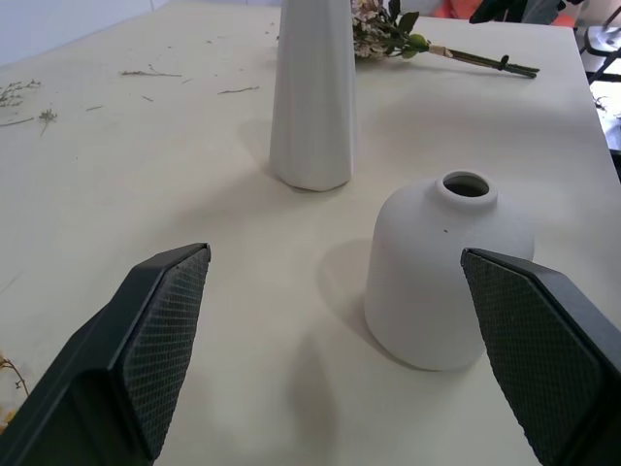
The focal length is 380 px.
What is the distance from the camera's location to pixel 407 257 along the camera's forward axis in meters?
0.168

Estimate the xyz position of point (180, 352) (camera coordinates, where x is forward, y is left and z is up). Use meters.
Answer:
(0.080, 0.027, -0.025)

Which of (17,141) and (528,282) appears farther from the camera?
(17,141)

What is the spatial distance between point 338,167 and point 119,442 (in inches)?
10.23

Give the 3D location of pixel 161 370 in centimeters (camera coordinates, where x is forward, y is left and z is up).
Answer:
(7.0, 2.7, -2.5)

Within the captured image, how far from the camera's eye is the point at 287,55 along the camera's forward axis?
274 mm

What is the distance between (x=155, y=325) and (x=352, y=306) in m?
0.176

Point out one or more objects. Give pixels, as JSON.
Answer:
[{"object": "squat vase", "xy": [448, 273]}]

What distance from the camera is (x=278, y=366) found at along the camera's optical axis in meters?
0.205

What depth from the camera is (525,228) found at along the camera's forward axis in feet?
0.535

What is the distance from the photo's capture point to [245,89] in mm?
484

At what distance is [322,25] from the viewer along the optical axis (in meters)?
0.251

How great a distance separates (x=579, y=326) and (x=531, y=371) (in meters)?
0.014

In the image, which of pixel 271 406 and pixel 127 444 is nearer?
pixel 127 444

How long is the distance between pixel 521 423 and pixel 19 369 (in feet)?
0.791

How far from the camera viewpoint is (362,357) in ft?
0.676

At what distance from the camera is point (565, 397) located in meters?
0.063

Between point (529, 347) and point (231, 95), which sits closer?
point (529, 347)
